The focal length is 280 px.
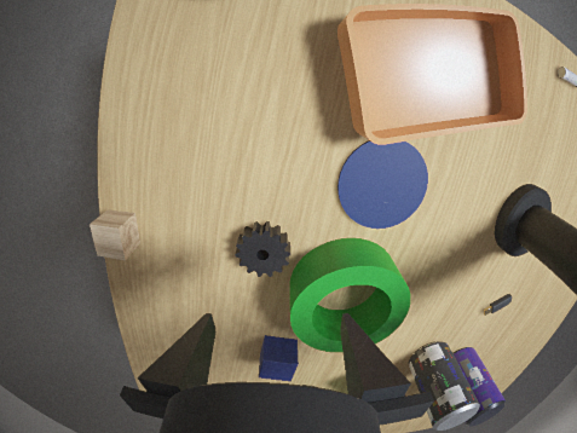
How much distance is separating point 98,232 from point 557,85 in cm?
51.9

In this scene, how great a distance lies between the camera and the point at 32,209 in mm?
983

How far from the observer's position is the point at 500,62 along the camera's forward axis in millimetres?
187

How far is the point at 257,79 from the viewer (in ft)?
0.679

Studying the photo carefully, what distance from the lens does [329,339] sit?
264 millimetres

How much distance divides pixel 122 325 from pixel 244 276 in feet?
0.695

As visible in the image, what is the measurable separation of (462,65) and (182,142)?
262mm

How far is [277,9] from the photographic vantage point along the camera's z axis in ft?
0.596

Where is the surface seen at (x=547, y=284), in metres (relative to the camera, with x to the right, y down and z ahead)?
(0.426, 0.129, 0.323)

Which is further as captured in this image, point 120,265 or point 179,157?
point 120,265

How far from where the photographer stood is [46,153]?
87.1 cm

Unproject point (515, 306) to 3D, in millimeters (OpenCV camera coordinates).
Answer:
(358, 155, 334)

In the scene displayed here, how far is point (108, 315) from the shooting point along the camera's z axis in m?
1.237

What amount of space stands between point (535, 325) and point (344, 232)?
0.474 m

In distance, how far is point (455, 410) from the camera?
241 millimetres
